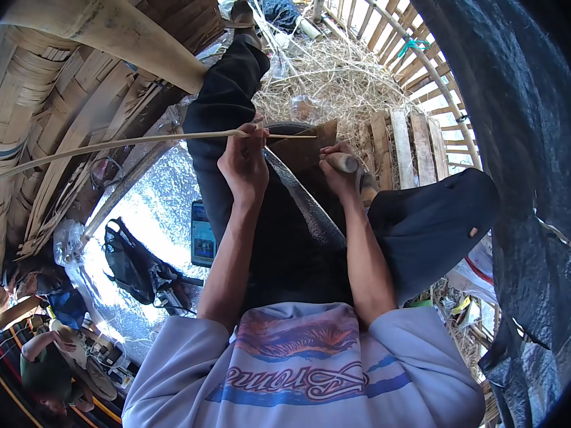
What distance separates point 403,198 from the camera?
469 mm

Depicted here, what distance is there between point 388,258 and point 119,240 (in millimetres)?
729

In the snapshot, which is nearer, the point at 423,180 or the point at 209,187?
the point at 209,187

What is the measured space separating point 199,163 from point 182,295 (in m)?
0.431

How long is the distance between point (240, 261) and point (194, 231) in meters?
0.260

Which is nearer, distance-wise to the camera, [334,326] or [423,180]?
[334,326]

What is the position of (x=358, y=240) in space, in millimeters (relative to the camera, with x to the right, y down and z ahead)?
(137, 49, 392)

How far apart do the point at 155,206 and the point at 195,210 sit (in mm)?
144

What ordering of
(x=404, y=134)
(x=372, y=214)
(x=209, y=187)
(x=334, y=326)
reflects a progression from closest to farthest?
(x=334, y=326) < (x=209, y=187) < (x=372, y=214) < (x=404, y=134)

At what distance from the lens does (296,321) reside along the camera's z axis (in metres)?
0.306

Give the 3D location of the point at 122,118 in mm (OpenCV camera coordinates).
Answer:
(-403, -236, 392)

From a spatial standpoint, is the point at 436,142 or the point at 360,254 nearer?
the point at 360,254

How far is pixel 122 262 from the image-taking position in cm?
54.2

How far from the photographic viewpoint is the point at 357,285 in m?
0.373

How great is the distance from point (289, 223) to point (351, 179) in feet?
0.515

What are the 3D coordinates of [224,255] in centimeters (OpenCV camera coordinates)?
(-10.0, 6.8, 34.6)

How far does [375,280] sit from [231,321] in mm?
259

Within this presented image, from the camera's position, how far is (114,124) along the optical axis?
0.384m

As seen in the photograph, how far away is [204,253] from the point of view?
544 mm

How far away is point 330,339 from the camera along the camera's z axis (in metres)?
0.262

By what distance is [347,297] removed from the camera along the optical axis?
14.92 inches

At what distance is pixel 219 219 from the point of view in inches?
14.98

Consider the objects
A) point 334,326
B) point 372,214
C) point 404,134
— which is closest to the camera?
point 334,326
